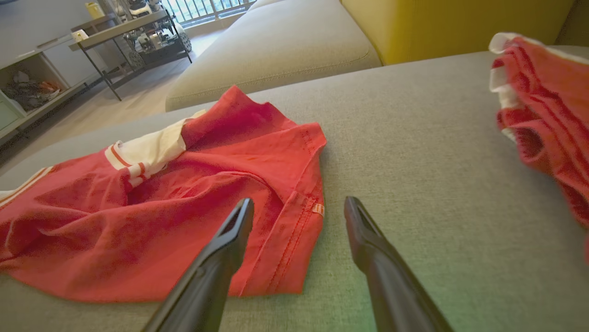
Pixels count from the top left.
Guess how far the surface at (521, 263) is from the lens. [centimetres]

10.7 centimetres.

Depth reading at the surface at (403, 151)? [centimetres]

17.9 centimetres.

Need the closer of the surface at (200, 39) and the surface at (174, 228) to the camera.

The surface at (174, 228).

what is distance of the surface at (459, 240) to the camera
[centimetres]

12.2 centimetres.

What's the distance to the surface at (431, 50) from the camera position? [centimetres]

39.1 centimetres.

